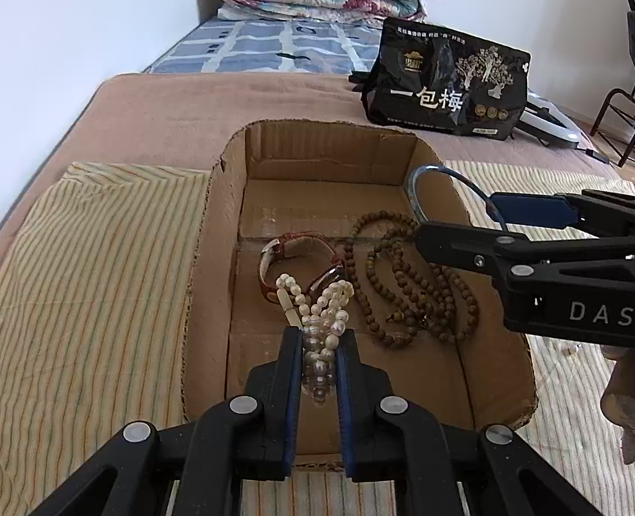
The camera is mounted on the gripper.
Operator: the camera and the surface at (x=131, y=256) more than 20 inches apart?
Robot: no
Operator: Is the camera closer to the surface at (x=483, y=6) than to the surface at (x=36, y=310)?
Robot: no
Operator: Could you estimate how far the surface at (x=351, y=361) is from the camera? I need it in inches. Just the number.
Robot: 3.8
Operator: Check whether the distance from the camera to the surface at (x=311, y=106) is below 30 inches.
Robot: yes
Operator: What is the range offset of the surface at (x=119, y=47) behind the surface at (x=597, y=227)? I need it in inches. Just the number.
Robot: 13.2
